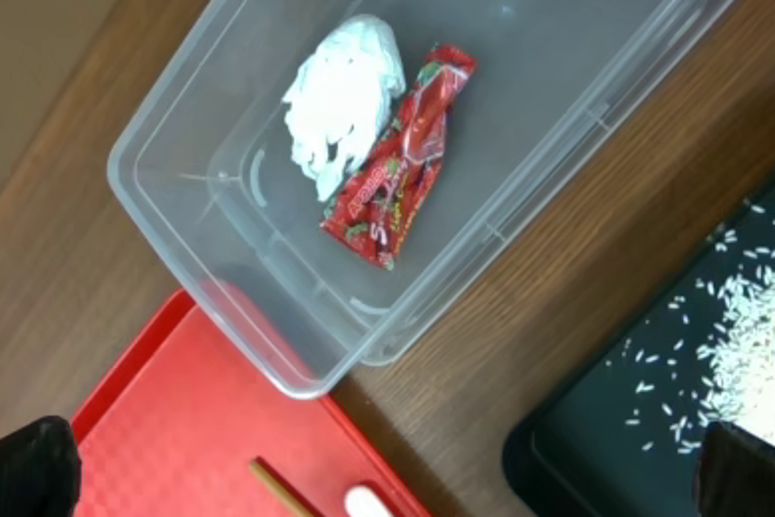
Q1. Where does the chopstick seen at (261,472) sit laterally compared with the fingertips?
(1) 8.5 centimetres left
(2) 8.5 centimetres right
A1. (1) 8.5 centimetres left

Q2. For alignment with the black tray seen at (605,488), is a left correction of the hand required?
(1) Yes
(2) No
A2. (2) No

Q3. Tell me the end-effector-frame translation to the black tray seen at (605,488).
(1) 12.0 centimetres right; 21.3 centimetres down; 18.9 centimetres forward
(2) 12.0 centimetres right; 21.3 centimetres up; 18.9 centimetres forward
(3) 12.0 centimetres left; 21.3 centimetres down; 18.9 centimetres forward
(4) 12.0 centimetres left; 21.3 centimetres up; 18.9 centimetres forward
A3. (1) 12.0 centimetres right; 21.3 centimetres down; 18.9 centimetres forward

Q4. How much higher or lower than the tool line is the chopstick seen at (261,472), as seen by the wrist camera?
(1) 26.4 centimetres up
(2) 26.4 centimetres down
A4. (2) 26.4 centimetres down

